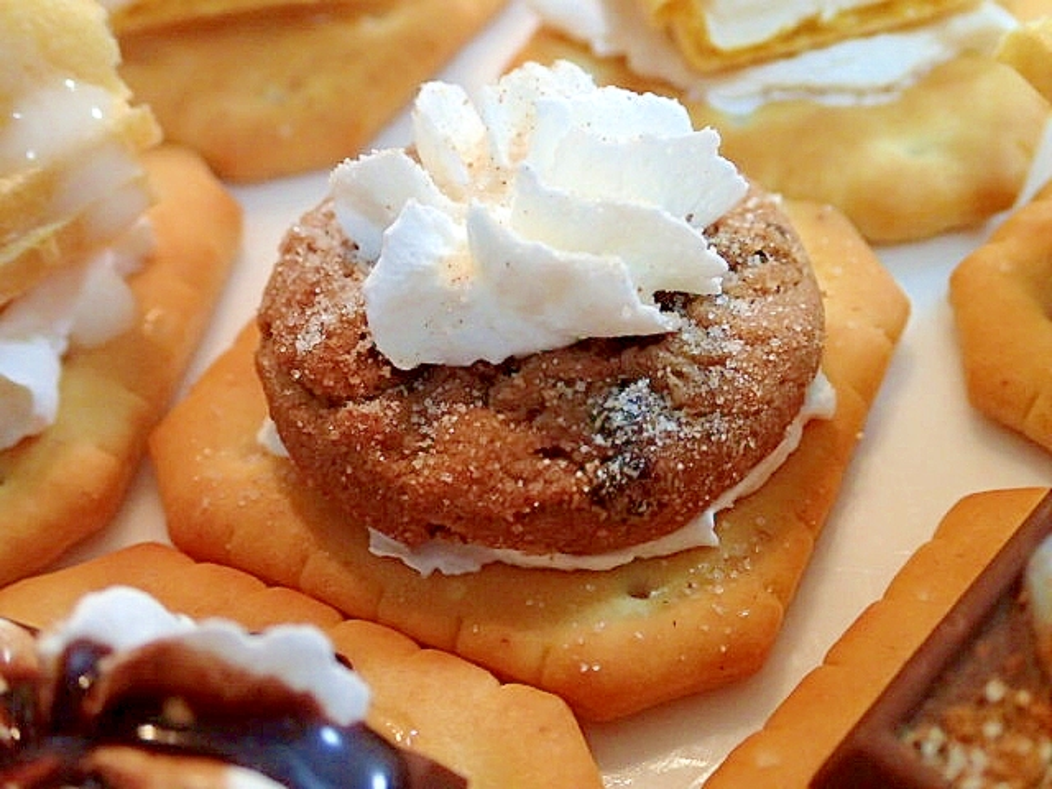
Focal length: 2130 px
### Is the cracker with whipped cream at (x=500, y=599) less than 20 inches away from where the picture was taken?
Yep

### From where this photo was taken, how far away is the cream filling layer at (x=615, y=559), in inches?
6.5 inches

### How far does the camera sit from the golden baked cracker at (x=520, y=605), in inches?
6.5 inches

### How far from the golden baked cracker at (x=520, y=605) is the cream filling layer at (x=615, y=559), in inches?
0.3 inches

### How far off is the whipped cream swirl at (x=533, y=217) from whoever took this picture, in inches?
6.4 inches

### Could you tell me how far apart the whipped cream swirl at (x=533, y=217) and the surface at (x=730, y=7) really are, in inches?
1.8 inches

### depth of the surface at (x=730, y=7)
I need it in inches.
7.8 inches

